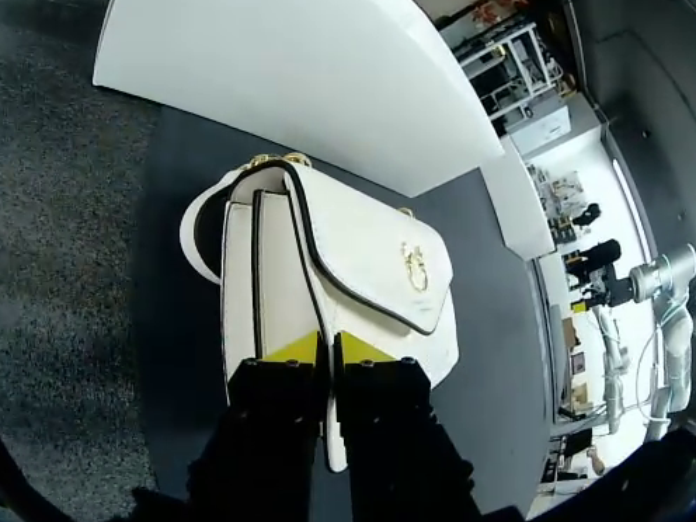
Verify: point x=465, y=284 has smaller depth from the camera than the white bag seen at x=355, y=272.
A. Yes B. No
B. No
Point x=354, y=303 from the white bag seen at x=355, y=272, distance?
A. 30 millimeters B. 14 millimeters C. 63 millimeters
B. 14 millimeters
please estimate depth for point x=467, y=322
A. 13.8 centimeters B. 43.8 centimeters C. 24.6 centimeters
B. 43.8 centimeters
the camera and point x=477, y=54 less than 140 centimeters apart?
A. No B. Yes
A. No
